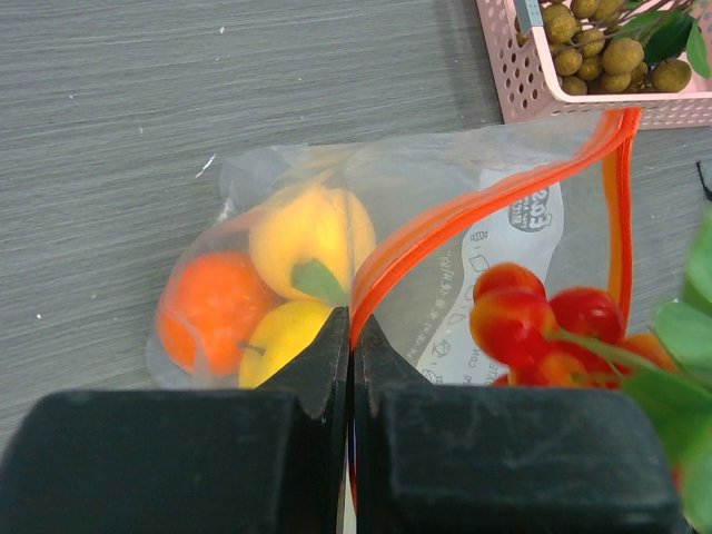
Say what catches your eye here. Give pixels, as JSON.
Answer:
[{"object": "orange fruit", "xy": [206, 305]}, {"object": "zipper", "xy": [468, 213]}, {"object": "yellow fruit", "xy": [284, 340]}, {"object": "bag", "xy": [445, 221]}]

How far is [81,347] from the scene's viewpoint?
0.303 meters

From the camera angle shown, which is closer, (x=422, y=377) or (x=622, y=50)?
(x=422, y=377)

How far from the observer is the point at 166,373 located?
0.313 meters

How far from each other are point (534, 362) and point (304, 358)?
0.210ft

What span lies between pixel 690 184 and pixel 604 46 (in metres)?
0.204

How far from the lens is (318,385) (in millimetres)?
84

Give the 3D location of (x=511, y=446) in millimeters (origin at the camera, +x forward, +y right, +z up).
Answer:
(32, 11, -13)

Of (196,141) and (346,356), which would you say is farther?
(196,141)

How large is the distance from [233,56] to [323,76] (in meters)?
0.077

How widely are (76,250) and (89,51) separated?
15.9cm

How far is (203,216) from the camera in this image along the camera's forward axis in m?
0.337

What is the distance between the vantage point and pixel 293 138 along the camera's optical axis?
365mm

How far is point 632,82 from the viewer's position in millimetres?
384

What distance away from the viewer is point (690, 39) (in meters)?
0.332

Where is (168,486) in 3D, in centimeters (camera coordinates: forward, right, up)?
(3.0, -1.3, -1.5)

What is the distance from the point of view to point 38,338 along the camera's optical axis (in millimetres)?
298

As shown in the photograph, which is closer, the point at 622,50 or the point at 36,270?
the point at 36,270
